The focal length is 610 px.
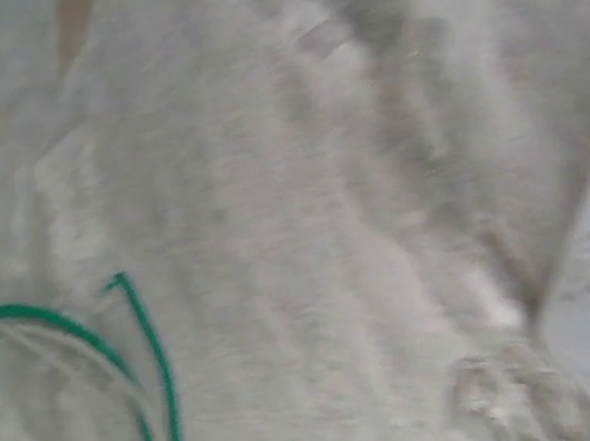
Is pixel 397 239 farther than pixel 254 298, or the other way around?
pixel 397 239

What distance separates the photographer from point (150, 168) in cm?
18.0

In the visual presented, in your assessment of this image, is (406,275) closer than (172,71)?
No

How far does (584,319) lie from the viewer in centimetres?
22.0

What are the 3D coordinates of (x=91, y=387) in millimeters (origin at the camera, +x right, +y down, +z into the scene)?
(-54, 45, 160)

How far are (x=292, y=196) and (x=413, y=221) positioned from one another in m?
0.053

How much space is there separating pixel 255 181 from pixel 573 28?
21.0 cm

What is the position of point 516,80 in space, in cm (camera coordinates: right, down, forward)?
(10.1, -6.3, 27.8)

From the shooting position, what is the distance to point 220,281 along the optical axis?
0.605 ft

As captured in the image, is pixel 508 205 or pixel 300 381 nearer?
pixel 300 381

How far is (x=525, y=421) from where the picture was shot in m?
0.241

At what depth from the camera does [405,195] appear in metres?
0.230

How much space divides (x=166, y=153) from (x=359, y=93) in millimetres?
81

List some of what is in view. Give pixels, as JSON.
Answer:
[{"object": "green cable", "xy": [167, 398]}]

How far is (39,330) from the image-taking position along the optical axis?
6.13 inches

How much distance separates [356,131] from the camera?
22.3cm

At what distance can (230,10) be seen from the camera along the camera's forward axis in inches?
8.08

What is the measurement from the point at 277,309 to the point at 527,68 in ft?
0.580
